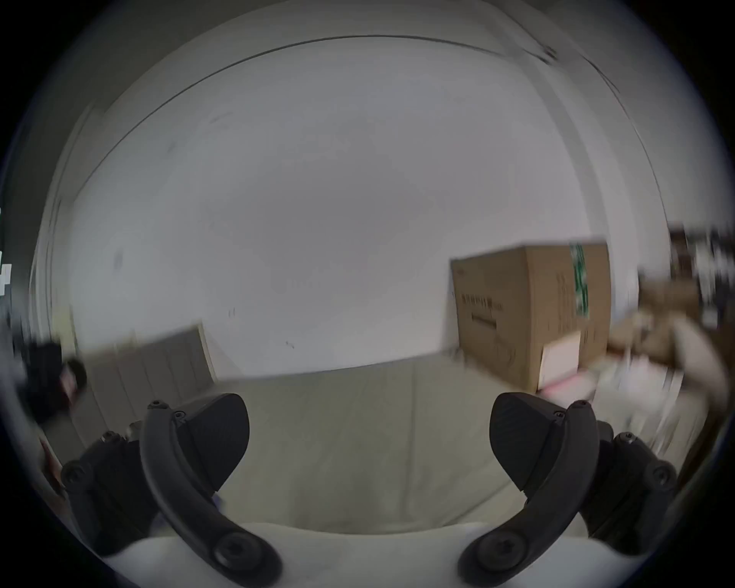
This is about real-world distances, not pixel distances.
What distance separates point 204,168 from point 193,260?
0.646 m

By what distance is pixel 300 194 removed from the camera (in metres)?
1.077

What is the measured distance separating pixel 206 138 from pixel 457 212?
1830mm

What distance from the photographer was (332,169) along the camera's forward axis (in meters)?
1.074

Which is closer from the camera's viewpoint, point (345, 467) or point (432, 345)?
point (345, 467)

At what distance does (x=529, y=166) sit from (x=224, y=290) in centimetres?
215.4

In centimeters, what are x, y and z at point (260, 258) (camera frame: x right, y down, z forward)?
(-58.3, -19.6, 108.9)

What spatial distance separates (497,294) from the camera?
0.703 m

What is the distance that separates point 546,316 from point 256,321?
4.303 feet

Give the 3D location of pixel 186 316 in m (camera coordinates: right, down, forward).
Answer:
(-1.177, 0.146, 1.091)

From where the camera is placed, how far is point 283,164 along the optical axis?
1063 millimetres

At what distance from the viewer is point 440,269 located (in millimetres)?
1121

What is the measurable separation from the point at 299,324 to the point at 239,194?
2.811ft

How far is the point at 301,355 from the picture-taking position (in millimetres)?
1119

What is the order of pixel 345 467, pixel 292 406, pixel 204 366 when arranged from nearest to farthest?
pixel 345 467, pixel 292 406, pixel 204 366

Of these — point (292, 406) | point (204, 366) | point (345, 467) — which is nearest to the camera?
point (345, 467)

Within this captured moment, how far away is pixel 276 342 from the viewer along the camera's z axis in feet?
3.653

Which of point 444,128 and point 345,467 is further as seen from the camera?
point 444,128

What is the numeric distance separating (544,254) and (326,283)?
3.146ft

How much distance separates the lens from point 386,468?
0.398 metres

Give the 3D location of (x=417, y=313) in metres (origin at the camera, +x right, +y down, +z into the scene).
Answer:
(0.263, 0.101, 1.128)

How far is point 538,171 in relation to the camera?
1071mm
